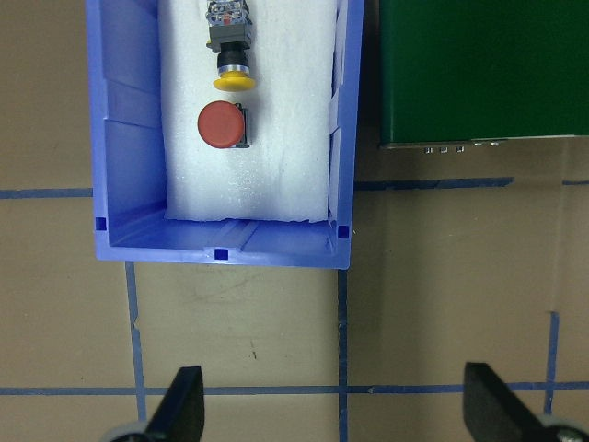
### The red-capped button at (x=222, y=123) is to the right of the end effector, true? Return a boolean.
false

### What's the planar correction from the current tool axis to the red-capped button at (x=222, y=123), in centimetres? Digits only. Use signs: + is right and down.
[-7.5, -11.6]

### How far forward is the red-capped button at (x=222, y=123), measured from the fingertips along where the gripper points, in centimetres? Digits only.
20.1

